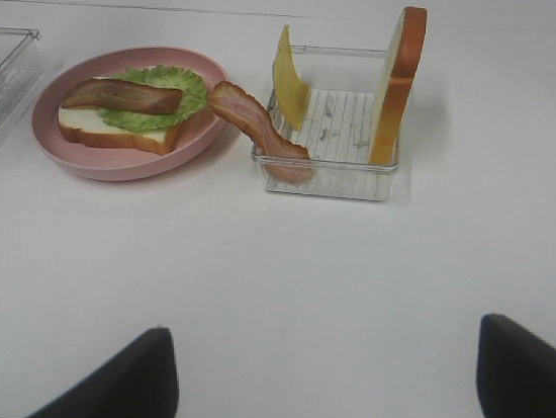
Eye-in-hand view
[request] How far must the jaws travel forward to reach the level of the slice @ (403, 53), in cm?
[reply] Along where the gripper points, the separation between its tips and the slice @ (403, 53) is 34.6 cm.
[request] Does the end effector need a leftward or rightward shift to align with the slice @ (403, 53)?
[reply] Relative to the end effector, the slice @ (403, 53) falls on the right.
